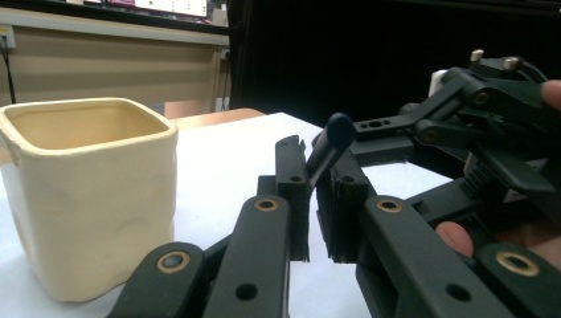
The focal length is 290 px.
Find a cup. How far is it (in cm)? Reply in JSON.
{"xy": [87, 149], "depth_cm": 14.7}
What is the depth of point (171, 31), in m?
1.489
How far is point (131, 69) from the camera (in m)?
1.511
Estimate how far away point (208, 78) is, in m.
1.898
